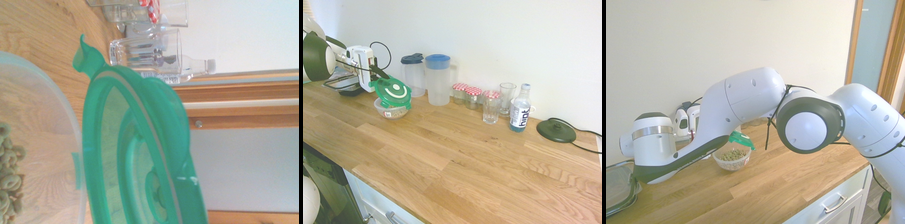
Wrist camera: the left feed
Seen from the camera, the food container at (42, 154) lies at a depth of 31.9 centimeters.
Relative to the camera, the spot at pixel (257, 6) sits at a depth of 84.8 centimeters.
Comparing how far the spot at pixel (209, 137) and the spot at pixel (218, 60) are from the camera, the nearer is the spot at pixel (218, 60).
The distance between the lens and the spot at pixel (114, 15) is 53.2 centimeters.
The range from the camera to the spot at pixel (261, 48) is 103.1 centimeters.
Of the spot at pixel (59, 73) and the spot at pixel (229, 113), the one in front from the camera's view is the spot at pixel (59, 73).
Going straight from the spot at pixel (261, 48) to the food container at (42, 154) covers 92.3 centimeters.
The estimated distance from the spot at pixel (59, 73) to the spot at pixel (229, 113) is 210.0 centimeters.
